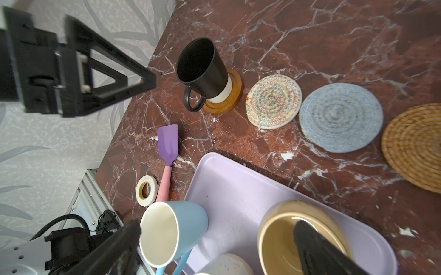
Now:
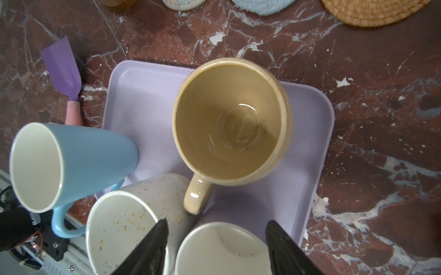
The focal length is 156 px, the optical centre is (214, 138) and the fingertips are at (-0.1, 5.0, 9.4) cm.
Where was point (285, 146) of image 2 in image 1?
out of view
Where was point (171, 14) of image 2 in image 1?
[252, 127]
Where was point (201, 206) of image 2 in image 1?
out of view
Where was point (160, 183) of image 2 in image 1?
[234, 272]
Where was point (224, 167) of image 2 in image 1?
out of view
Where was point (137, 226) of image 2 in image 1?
out of view
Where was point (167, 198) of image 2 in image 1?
out of view
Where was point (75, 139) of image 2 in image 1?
[182, 216]
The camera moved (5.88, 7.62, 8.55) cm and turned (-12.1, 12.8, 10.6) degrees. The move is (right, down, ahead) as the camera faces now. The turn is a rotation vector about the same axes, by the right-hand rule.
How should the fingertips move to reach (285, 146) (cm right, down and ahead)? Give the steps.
Match in image 1: out of view, so can't triangulate
Estimated depth ≈ 10.8 cm
Right of the camera = (x - centre x) * depth / focal length = (285 - 214) * 10.8 / 156 = 4.9 cm
Down from the camera = (y - centre y) * depth / focal length = (146 - 138) * 10.8 / 156 = 0.6 cm
Offset = (right, down, depth) - fingertips = (4.9, 0.6, 10.8) - (-0.1, 5.0, 9.4) = (5.0, -4.4, 1.4) cm
Would the fingertips close on that exact spot? no
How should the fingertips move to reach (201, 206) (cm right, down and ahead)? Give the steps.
Match in image 1: out of view, so can't triangulate
Estimated depth ≈ 13.7 cm
Right of the camera ≈ -1.2 cm
Down from the camera ≈ 5.6 cm
Offset = (right, down, depth) - fingertips = (-1.2, 5.6, 13.7) - (-0.1, 5.0, 9.4) = (-1.1, 0.6, 4.3) cm
Would the fingertips close on that exact spot? no
